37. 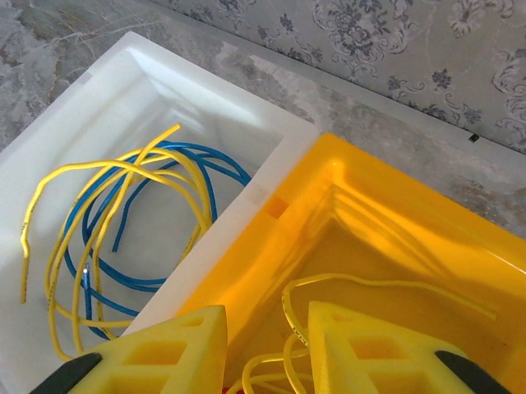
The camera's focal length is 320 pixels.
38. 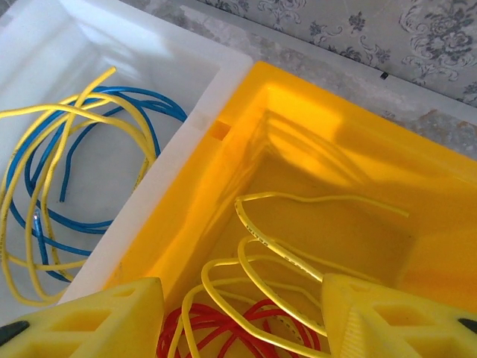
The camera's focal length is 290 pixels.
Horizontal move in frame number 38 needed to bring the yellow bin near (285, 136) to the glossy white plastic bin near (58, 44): left.
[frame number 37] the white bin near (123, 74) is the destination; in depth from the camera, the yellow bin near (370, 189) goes farther
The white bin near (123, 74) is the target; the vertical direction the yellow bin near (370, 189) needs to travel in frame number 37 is up.
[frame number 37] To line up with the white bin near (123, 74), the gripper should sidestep left.
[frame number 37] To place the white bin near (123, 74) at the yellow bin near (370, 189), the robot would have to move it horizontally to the right in the image.
